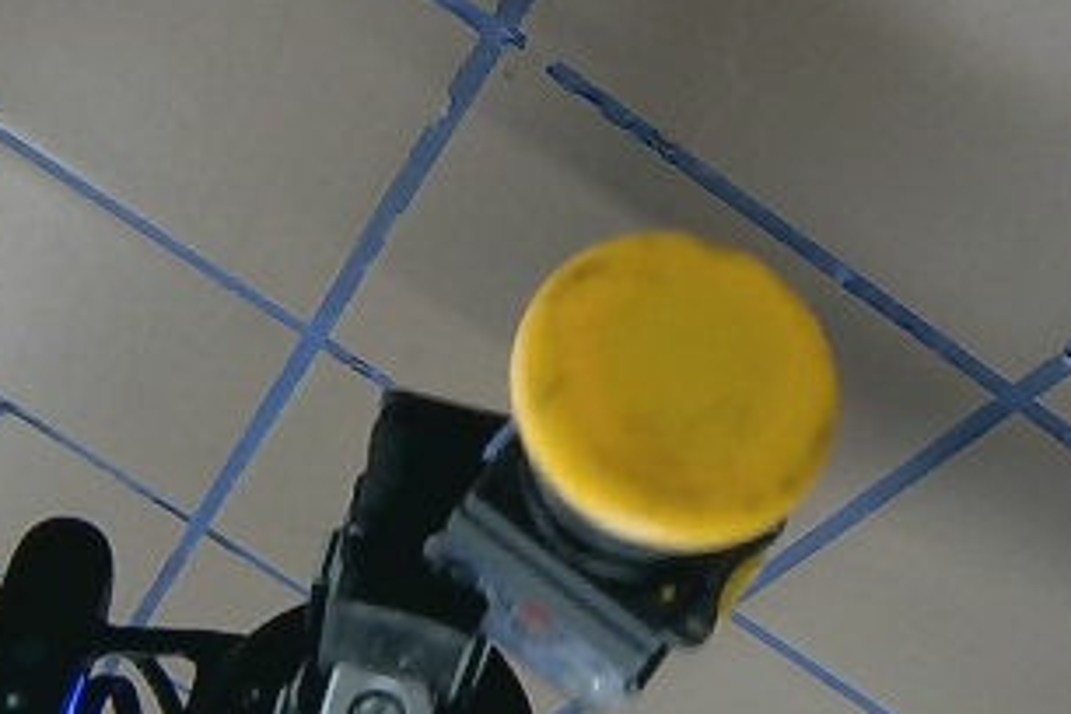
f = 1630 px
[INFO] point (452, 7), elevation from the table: 0.000 m
